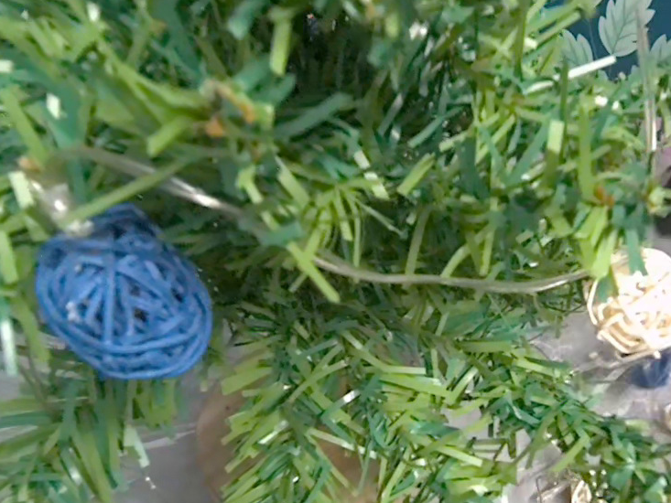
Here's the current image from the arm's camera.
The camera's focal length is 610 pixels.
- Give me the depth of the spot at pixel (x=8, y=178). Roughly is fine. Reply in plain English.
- The distance from the camera to the spot at pixel (x=8, y=178) comes out to 11 cm.
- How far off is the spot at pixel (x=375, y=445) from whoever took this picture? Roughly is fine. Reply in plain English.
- From where the picture was taken, the spot at pixel (x=375, y=445) is about 16 cm away.
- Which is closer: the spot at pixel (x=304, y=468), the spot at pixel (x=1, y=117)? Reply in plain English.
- Comparing the spot at pixel (x=304, y=468) and the spot at pixel (x=1, y=117), the smaller distance from the camera belongs to the spot at pixel (x=1, y=117).
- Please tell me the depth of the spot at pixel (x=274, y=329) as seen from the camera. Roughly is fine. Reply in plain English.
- The depth of the spot at pixel (x=274, y=329) is 17 cm.
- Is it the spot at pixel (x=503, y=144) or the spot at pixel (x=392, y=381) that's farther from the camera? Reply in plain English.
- As for the spot at pixel (x=503, y=144) and the spot at pixel (x=392, y=381), the farther away is the spot at pixel (x=392, y=381).
